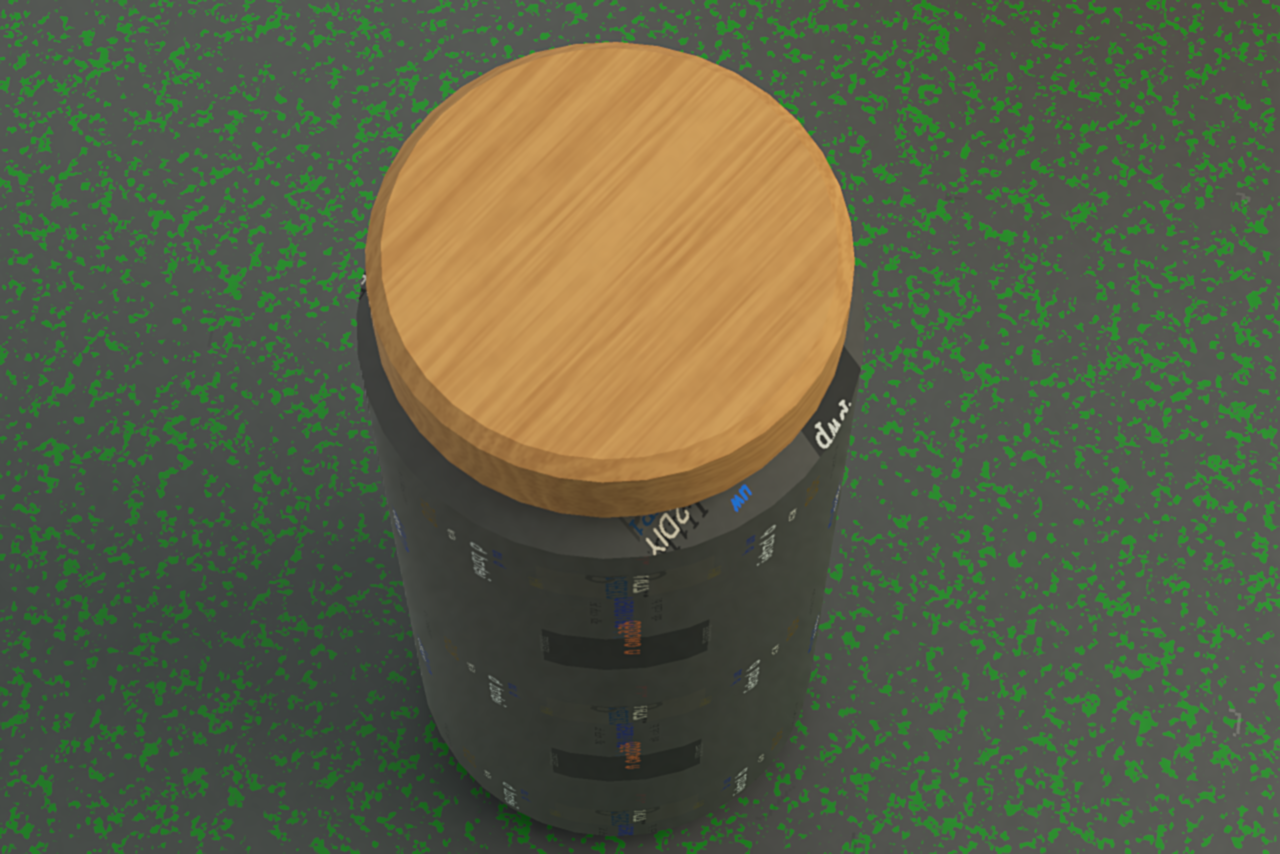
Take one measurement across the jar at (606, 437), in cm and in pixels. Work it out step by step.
Real size ≈ 6.1 cm
Endpoints: (368, 406), (844, 469)
Size in the image = √((844 − 368)² + (469 − 406)²) = 480 px
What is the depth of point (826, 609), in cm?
50.1
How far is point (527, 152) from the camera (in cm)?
36.6
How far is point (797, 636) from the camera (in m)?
0.435
